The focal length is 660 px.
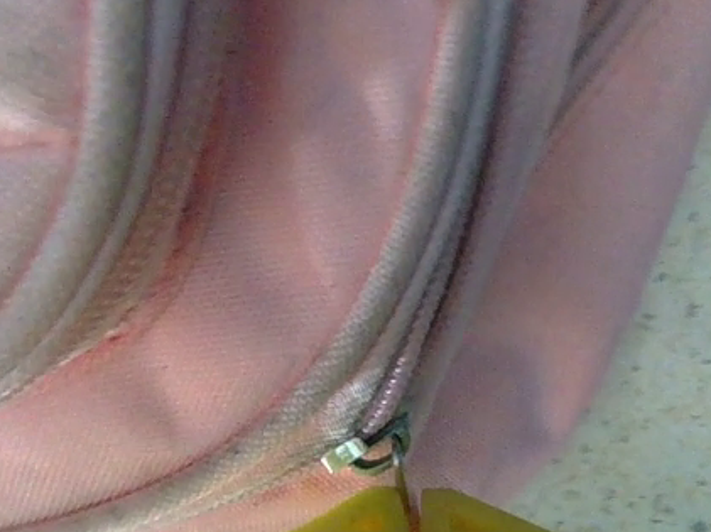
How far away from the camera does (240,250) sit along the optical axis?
0.15 meters

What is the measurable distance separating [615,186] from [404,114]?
1.93 inches

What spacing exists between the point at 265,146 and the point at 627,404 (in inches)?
3.97

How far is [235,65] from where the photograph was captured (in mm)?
146

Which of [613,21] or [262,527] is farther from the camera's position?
[262,527]

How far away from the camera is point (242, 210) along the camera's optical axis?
148mm

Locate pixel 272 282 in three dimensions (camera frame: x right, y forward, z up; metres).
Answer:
(-0.018, 0.146, -0.004)

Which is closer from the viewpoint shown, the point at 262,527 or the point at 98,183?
the point at 98,183

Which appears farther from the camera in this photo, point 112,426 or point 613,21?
point 112,426

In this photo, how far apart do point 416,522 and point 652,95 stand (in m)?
0.11

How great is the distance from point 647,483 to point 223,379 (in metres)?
0.10

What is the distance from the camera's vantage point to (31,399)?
0.16 m

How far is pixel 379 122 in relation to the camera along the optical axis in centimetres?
13.9

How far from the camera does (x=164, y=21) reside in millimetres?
137

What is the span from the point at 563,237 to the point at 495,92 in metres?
0.04

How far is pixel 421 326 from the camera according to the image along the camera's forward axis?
0.14m

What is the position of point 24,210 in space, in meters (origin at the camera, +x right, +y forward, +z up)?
(-0.071, 0.147, 0.012)

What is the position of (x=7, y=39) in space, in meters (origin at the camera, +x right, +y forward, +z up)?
(-0.071, 0.143, 0.047)

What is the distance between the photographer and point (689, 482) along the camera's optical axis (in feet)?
0.48

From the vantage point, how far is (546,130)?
0.455ft
